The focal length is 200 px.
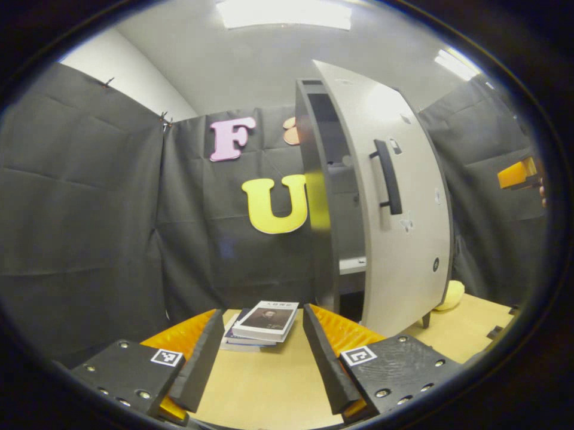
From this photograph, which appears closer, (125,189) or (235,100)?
(125,189)

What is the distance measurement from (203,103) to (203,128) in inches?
63.46

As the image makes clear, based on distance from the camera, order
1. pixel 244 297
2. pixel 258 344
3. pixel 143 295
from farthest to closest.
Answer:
pixel 244 297, pixel 143 295, pixel 258 344

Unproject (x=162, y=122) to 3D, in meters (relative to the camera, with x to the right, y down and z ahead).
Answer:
(-0.869, -0.777, 1.011)

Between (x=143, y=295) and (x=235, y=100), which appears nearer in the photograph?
(x=143, y=295)

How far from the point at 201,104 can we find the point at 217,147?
1.832 metres

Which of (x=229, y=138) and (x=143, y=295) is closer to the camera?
(x=143, y=295)

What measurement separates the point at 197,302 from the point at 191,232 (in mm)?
494

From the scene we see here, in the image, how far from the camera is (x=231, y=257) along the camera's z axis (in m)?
0.975

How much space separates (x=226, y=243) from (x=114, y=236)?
59.3 centimetres

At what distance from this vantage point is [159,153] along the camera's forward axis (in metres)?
0.970

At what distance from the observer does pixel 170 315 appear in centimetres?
88.9

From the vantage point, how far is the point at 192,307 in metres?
0.934

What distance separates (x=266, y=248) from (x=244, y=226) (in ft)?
0.584

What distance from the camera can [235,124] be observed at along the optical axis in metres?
1.077

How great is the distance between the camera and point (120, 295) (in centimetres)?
53.7

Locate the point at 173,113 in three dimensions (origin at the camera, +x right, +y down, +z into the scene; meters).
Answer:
(-1.203, -1.297, 1.551)

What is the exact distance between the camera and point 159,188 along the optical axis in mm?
950

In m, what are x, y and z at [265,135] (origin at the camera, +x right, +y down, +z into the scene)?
(-0.117, -0.562, 1.085)

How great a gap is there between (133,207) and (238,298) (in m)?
0.817

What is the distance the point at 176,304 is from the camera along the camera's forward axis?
0.911 meters

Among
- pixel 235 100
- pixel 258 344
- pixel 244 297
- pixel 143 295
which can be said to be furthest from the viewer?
pixel 235 100

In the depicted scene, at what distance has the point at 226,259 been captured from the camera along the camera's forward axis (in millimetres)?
972
